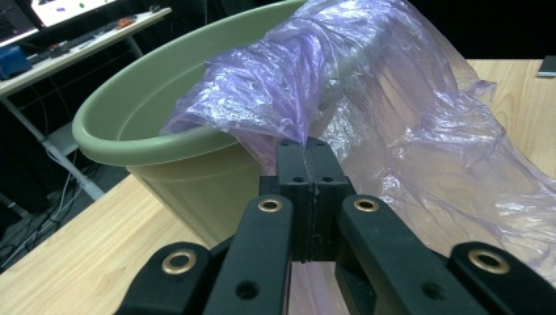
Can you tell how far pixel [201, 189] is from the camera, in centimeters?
~14.9 cm.
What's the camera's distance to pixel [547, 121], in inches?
~12.4 in.
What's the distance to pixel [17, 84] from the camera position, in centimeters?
~116.5 cm.
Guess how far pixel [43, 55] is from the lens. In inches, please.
~55.1 in.
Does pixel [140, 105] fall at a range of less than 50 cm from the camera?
Yes.
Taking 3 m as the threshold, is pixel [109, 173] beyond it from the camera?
No.
